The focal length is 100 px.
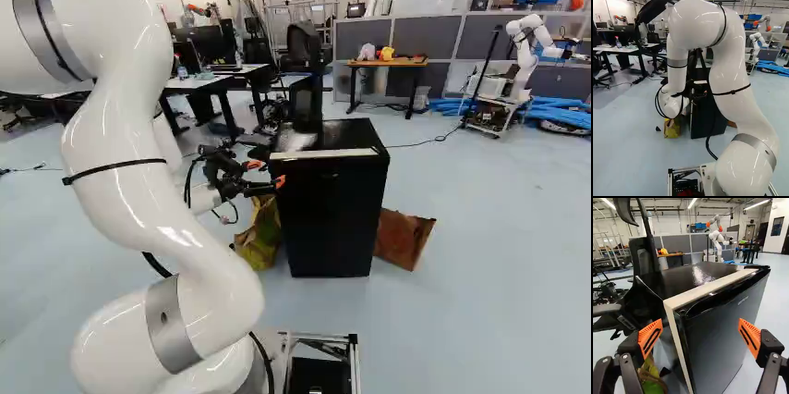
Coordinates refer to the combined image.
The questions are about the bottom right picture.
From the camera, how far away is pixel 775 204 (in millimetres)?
4966

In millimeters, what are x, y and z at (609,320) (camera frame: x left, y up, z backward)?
(576, -176, -724)

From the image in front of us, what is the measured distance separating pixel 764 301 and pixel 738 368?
1.283 meters

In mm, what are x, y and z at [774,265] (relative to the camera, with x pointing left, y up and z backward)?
(-3266, 1211, -3545)

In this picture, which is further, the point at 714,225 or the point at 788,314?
the point at 714,225

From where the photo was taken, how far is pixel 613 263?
4.477 meters

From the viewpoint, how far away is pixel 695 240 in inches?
118.97

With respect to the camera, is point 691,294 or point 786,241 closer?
point 691,294

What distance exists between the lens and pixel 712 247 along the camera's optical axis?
9.759 feet

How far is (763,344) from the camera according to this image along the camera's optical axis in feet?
0.346

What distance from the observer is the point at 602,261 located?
14.239 ft

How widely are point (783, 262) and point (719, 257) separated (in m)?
3.278

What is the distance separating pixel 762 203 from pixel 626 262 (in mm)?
8497

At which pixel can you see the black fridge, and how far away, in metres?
(717,336), 0.280 metres

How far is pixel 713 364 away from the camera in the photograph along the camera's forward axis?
33.1 cm

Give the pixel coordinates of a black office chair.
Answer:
(642, 271)

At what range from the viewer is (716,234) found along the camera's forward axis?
244.5cm

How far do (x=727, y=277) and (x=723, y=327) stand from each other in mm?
167

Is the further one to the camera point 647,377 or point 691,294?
point 647,377
